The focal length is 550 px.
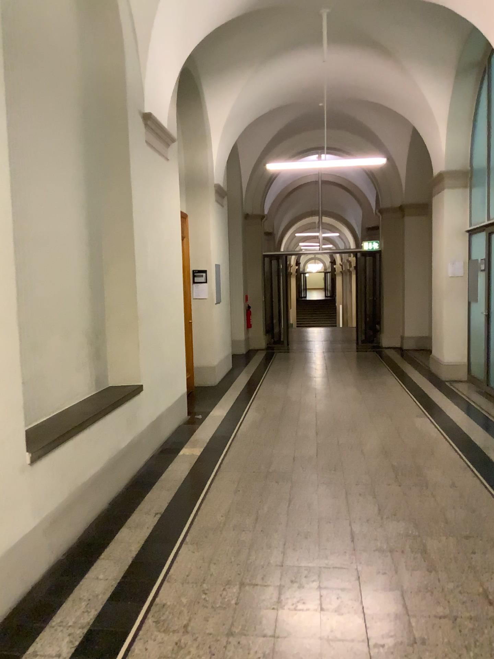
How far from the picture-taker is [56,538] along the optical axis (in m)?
3.11

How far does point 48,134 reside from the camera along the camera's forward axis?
3.56m

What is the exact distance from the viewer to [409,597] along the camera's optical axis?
104 inches

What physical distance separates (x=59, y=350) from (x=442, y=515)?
274 centimetres

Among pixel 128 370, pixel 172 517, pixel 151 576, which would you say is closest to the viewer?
pixel 151 576

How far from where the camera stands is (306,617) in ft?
8.20

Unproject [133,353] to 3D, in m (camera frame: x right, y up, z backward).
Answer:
(-0.95, -0.26, -4.62)

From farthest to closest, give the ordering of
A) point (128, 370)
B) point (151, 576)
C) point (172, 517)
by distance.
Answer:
point (128, 370)
point (172, 517)
point (151, 576)

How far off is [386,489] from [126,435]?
6.69 ft

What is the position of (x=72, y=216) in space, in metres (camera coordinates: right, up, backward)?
(-1.27, 0.77, -3.98)

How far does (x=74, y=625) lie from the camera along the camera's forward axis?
2.49m

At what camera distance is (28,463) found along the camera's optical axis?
2820 mm

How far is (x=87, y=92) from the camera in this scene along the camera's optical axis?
436 centimetres

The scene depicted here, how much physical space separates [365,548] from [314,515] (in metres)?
0.52

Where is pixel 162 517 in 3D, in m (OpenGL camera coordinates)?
(-0.56, -1.29, -3.62)

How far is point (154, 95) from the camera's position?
16.2 feet

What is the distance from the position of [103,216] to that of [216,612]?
10.3 feet

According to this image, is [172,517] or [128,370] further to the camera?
[128,370]

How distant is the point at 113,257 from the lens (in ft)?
14.9

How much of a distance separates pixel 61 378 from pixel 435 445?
3.26 m

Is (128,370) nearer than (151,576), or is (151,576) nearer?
(151,576)

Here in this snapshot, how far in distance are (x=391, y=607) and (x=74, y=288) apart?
289cm
